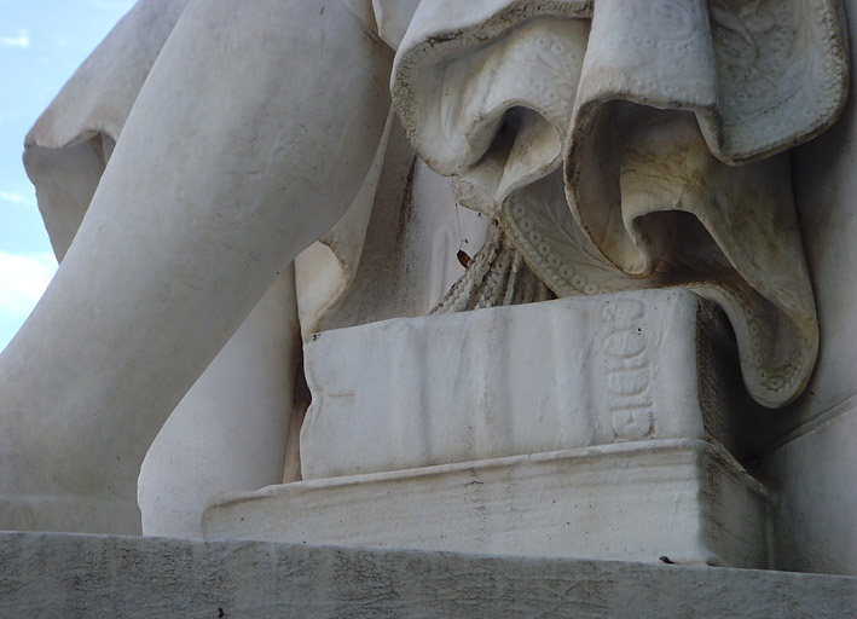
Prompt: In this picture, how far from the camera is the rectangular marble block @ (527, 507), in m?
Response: Around 2.12 m.

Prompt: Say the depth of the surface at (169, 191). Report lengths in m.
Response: Around 2.22 m.

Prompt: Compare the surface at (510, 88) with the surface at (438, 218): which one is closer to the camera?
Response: The surface at (510, 88).

